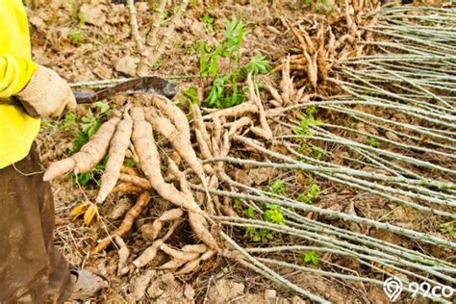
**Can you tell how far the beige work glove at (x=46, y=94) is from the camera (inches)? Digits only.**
54.3

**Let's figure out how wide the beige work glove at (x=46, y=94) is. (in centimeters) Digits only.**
10.4

